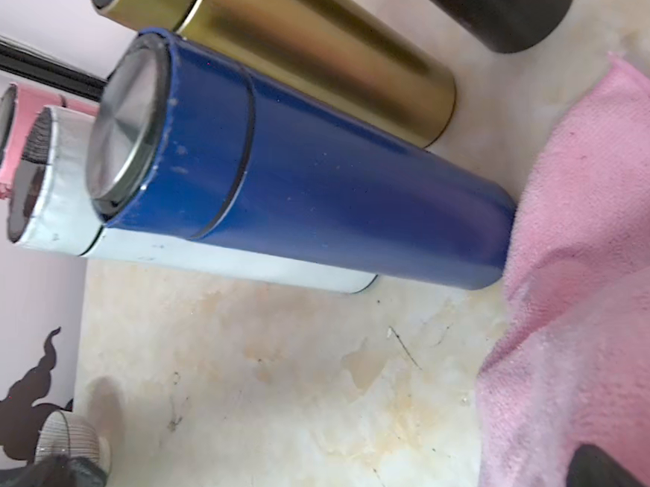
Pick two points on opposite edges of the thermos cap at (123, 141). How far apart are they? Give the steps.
Real span ≈ 5.8 cm
Edges: (101, 214), (156, 34)
Apparent span = sqrt((156 - 101)^2 + (214 - 34)^2) = 188 px
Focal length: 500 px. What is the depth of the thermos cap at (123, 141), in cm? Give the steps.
Distance = focal length * real span / apparent span = 500 * 5.8 / 188 = 15.4 cm
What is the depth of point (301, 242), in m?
0.195
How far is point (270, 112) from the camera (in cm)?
17.2
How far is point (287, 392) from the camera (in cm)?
40.5
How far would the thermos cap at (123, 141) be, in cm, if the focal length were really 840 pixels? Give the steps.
Distance = focal length * real span / apparent span = 840 * 5.8 / 188 = 25.9 cm
